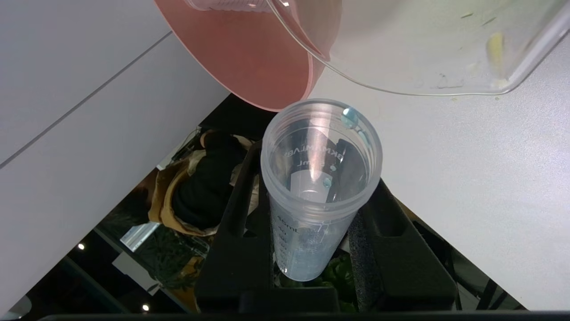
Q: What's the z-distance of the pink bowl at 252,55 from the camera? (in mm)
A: 247
